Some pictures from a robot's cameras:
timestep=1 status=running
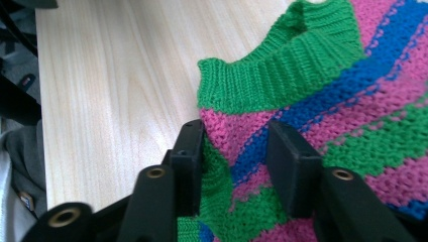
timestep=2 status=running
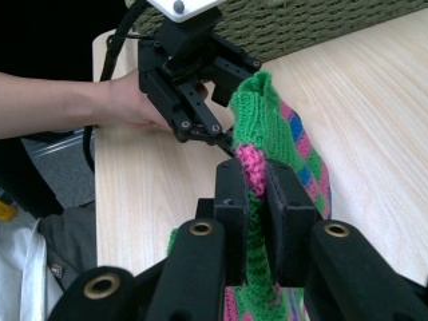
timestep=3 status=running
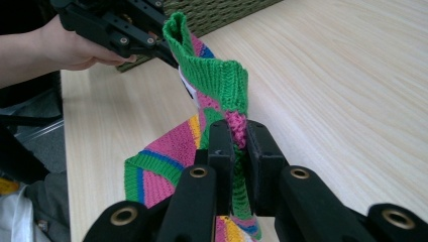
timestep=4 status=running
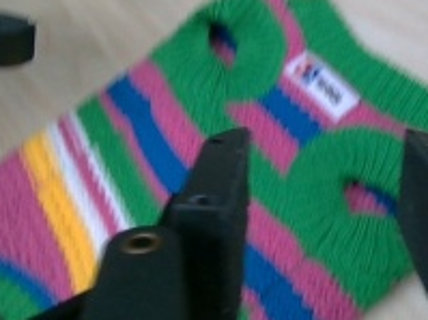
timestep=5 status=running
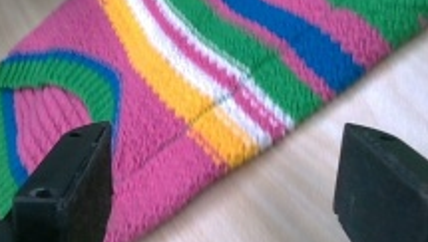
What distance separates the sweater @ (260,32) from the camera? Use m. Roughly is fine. 0.19
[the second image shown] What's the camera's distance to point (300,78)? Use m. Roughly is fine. 0.36
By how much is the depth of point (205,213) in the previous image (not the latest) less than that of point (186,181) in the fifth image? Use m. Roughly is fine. 0.09
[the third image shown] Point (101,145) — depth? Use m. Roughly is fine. 0.30
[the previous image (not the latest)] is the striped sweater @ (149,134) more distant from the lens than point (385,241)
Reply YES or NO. YES.
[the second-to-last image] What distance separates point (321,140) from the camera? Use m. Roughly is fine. 0.19
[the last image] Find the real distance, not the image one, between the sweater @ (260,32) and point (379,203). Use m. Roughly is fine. 0.12
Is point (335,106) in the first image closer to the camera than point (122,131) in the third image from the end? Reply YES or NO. YES.
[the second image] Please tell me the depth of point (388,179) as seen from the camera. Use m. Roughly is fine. 0.25
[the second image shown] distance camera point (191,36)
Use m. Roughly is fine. 0.21
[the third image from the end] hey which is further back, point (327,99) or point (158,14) point (327,99)
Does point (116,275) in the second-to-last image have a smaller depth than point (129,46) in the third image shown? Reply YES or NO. YES.
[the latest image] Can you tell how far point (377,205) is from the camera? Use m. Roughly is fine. 0.09
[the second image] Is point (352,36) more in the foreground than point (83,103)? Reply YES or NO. NO.
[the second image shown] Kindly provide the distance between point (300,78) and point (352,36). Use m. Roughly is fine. 0.10
